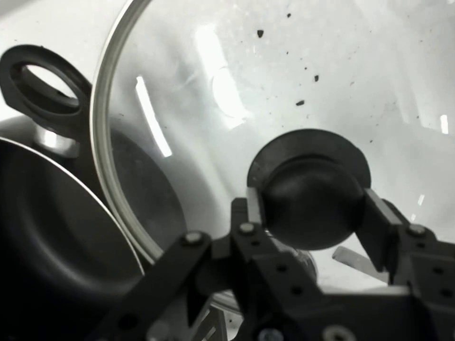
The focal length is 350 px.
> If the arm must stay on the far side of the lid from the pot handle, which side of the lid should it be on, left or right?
right
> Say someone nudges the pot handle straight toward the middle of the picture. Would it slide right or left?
right
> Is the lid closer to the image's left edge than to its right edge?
no
